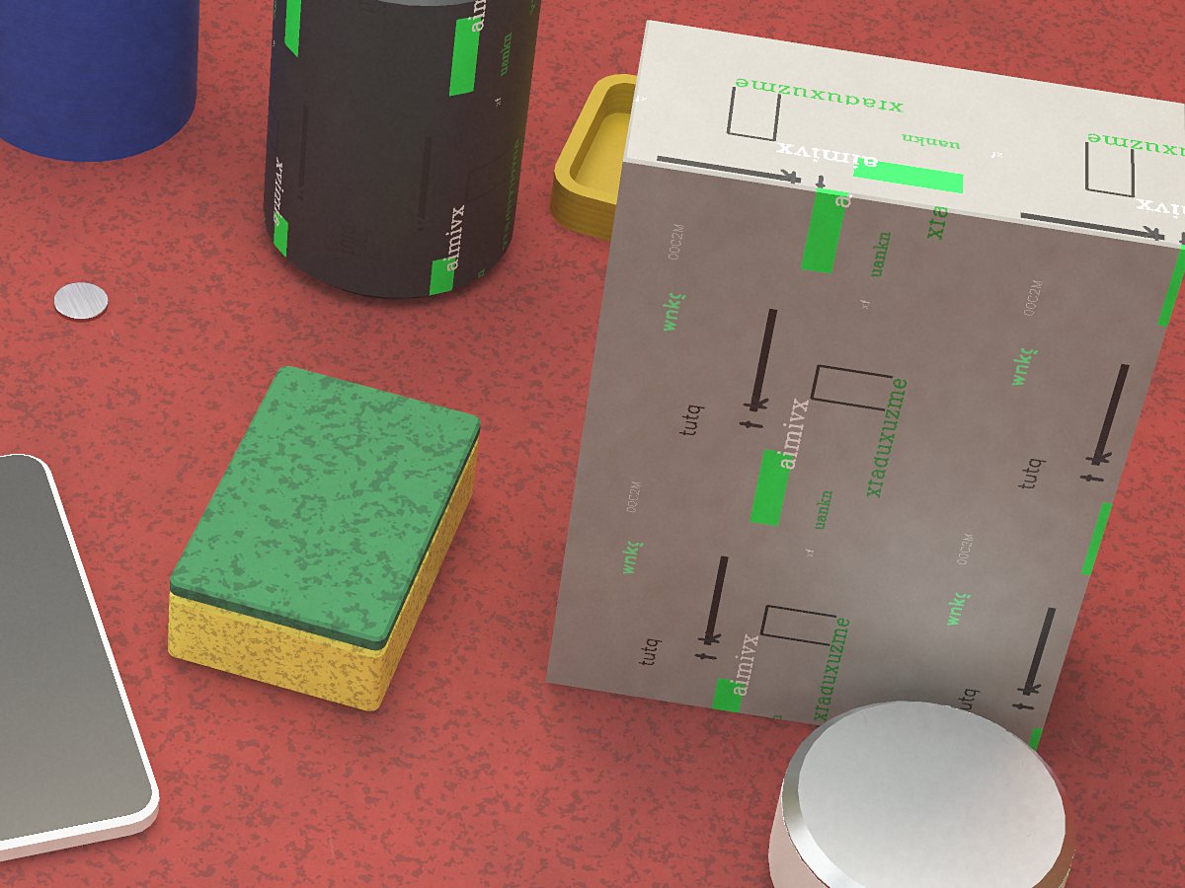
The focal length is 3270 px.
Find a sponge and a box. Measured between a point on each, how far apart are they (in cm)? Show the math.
Sponge: pixel (324, 538), depth ≈ 98.2 cm
Box: pixel (861, 379), depth ≈ 89.6 cm
Difference across the image ≈ 16.1 cm
Depth difference = 98.2 - 89.6 = 8.6 cm
Total distance = √(difference across the image² + depth difference²) = √(16.1² + 8.6²) = 18.3 cm
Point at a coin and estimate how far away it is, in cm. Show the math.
Position in the image: (81, 302)
Opposite edges: (53, 302), (108, 302)
Apparent size = 108 - 53 = 55 px
Actual size ≈ 1.8 cm
Depth = focal length · actual size / apparent size = 3270 · 1.8 / 55 = 107.0 cm
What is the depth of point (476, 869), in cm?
94.0
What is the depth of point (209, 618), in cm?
96.7
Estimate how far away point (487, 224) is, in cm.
110.3
